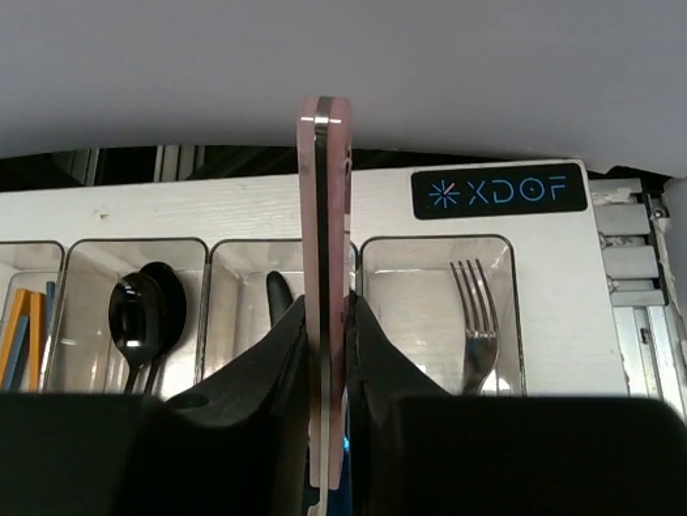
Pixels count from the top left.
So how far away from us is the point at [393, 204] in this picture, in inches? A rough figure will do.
13in
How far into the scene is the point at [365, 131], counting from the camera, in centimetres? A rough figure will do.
33cm
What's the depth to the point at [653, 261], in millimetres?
331mm
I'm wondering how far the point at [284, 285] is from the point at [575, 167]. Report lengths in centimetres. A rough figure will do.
20cm
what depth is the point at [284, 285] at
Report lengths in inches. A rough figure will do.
13in
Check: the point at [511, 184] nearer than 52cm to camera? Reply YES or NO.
YES
